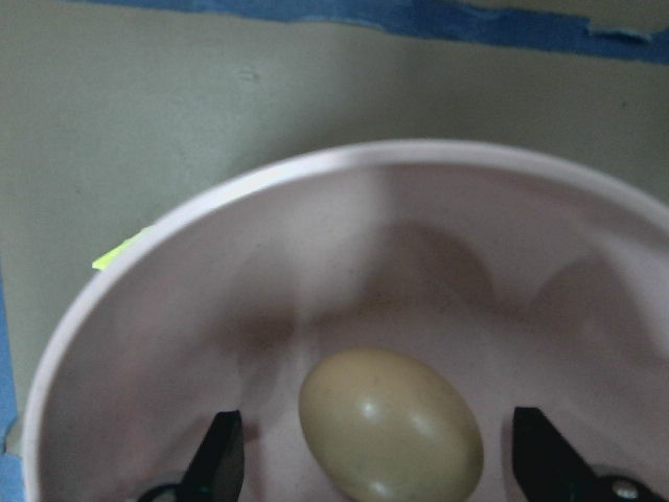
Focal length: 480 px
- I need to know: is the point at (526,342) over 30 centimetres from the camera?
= No
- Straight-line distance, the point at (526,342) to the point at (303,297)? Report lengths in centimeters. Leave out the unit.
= 6.9
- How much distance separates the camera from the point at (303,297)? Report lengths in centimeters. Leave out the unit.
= 15.0
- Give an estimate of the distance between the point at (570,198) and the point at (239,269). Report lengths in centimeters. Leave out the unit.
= 8.3
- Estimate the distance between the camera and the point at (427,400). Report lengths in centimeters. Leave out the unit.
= 13.2
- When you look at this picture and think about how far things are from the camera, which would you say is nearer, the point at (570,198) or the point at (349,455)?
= point at (570,198)
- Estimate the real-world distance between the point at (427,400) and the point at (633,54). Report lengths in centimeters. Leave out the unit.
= 11.4
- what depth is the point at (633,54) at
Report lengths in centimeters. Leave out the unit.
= 13.8
